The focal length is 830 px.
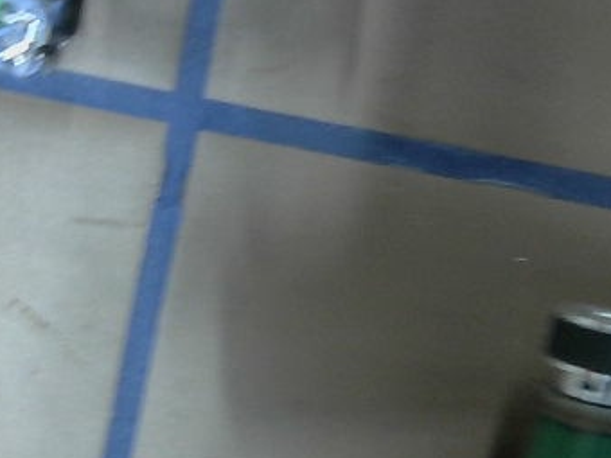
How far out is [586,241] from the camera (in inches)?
11.04

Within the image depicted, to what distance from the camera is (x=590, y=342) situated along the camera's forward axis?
8.38 inches

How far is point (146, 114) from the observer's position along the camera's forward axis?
265mm

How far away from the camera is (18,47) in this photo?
0.764 ft

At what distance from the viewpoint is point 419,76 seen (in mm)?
269

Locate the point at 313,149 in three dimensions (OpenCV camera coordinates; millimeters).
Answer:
(2, -25, 270)

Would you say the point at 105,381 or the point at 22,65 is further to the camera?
the point at 105,381

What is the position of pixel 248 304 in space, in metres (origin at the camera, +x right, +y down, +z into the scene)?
(-0.019, 0.025, 0.276)

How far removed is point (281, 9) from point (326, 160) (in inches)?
1.94

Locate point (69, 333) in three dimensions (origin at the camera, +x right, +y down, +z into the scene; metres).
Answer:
(-0.079, 0.035, 0.273)

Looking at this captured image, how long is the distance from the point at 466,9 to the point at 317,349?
11.8cm

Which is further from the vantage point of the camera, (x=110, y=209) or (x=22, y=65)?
(x=110, y=209)

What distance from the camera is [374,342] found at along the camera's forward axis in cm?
28.0

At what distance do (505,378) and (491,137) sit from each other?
80 mm

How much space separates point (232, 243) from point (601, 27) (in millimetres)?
133

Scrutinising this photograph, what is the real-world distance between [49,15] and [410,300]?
144mm

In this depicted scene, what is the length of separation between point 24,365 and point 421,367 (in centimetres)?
13.4

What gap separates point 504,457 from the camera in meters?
0.289

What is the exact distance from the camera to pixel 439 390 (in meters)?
0.284

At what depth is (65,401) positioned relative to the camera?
0.276 metres
